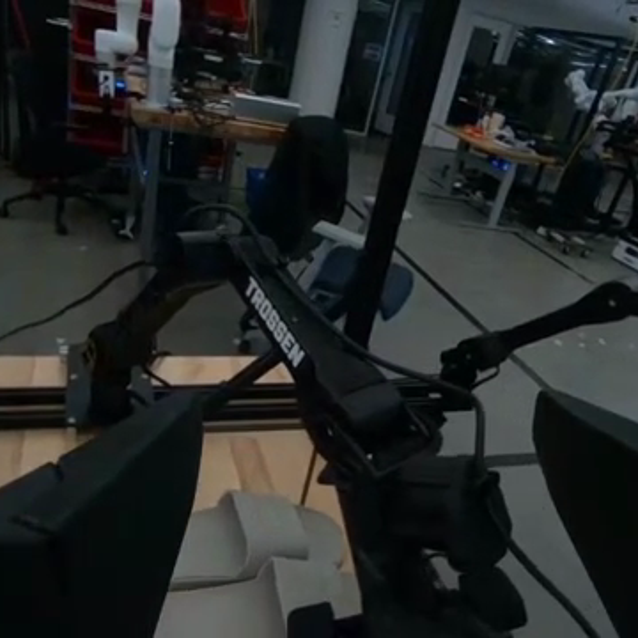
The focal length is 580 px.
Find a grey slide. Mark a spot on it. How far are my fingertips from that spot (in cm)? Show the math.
Where the fingertips would meet: pixel (372, 424), depth ~ 11.0 cm
Grey slide: pixel (254, 530), depth ~ 58.3 cm
Ahead = object depth - fingertip depth = 58.3 - 11.0 = 47.3 cm
Right of the fingertips ~ -7.6 cm
Down from the fingertips ~ 19.1 cm
Total distance = sqrt(ahead**2 + right**2 + down**2) = sqrt(47.3**2 + (-7.6)**2 + 19.1**2) = 51.6 cm
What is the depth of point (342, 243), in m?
2.14
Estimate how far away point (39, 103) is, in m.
3.52
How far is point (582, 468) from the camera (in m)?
0.09
